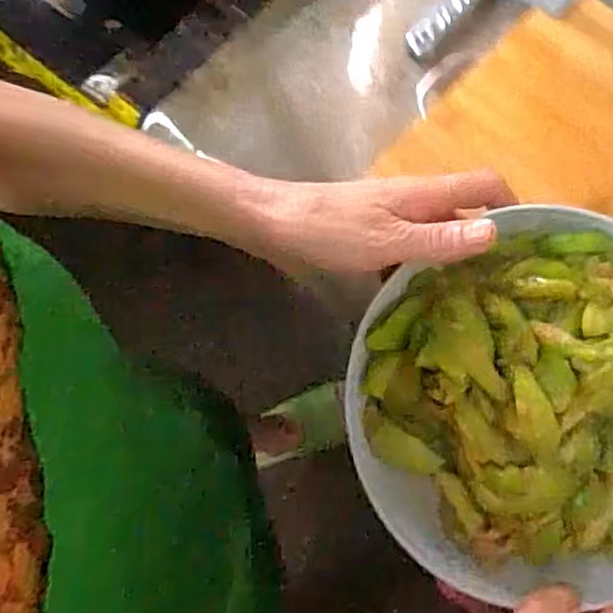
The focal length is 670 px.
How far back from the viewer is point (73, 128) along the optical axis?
1.172 feet

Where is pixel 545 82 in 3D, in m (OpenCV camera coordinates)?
(0.195, -0.183, 0.498)

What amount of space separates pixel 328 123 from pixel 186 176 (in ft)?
0.80

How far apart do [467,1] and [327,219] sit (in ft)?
1.08

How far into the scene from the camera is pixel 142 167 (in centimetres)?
35.0

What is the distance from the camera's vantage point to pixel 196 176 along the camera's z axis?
0.34 meters

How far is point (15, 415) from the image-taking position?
0.26m

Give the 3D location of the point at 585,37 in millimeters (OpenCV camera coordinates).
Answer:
(228, -221, 489)

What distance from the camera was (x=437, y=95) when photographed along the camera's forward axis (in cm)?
52.5

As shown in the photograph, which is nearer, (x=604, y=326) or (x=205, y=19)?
(x=604, y=326)

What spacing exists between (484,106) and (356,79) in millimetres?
112

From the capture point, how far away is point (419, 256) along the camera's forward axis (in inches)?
12.51

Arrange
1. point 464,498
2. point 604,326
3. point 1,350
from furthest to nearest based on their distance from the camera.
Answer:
1. point 464,498
2. point 604,326
3. point 1,350

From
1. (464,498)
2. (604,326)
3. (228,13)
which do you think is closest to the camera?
(604,326)

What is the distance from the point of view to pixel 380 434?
1.170 feet

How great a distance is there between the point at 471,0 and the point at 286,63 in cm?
17.0

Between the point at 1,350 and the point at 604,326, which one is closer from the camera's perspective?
the point at 1,350

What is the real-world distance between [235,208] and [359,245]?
0.06 meters

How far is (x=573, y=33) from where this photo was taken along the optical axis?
49.1 centimetres

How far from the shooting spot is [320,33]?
555 mm

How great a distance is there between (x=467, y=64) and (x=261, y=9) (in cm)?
19.3

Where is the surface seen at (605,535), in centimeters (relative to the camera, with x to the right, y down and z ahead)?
(15.1, 11.0, 33.9)

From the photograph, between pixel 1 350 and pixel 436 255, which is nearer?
pixel 1 350
